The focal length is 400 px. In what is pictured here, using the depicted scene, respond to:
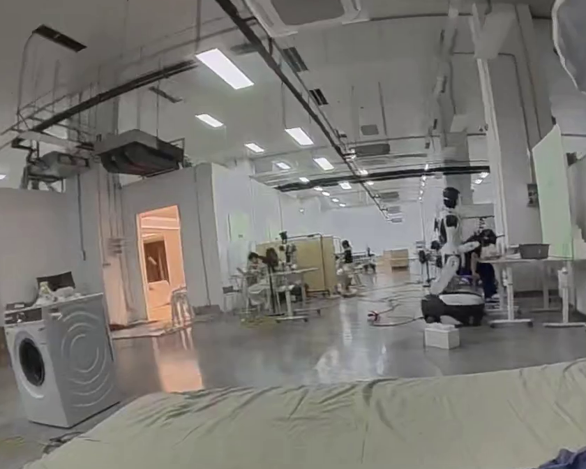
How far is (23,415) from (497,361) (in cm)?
379.9

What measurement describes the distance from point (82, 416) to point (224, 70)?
4.213 meters

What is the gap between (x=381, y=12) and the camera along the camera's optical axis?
6.320 m

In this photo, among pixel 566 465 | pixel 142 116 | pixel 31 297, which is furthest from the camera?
pixel 142 116

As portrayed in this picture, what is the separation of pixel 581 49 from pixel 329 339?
147.25 inches

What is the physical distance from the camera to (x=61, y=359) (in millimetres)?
2301

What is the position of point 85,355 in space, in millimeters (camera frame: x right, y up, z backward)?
(-1489, -751, -2502)

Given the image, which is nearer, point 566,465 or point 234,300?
point 566,465

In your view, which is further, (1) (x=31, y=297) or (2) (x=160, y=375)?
(1) (x=31, y=297)

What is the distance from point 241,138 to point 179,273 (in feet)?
10.029

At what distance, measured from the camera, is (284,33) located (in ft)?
12.852

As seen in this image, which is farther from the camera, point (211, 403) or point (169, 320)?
point (169, 320)

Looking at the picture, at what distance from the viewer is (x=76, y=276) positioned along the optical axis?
7.441 m

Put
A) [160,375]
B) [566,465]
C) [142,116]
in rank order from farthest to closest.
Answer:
1. [142,116]
2. [160,375]
3. [566,465]

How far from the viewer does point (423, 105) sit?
25.829ft

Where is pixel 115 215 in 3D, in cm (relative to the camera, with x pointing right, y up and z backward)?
(-369.9, 54.2, -795.3)

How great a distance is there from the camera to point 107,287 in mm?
7345

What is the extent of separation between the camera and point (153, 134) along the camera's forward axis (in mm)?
7726

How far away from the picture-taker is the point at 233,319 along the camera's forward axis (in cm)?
660.5

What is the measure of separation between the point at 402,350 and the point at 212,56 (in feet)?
12.893

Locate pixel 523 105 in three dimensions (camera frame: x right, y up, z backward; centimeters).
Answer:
(357.9, 231.2, -563.5)

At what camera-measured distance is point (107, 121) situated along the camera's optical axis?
7.475 meters

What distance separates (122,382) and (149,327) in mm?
3379
